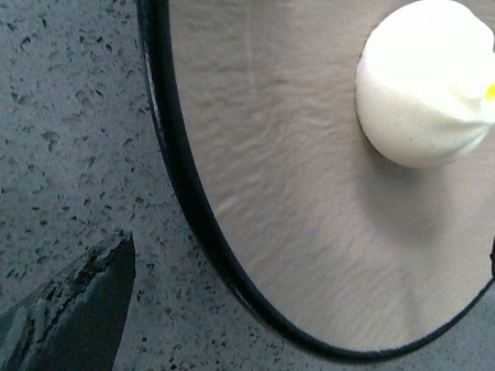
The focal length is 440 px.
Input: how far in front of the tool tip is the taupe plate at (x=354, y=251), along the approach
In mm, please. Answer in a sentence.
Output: I'd say 29 millimeters.
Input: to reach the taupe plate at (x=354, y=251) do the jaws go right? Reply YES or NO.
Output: YES.
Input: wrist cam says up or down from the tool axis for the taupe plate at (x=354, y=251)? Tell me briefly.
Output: Down, as the camera sees it.
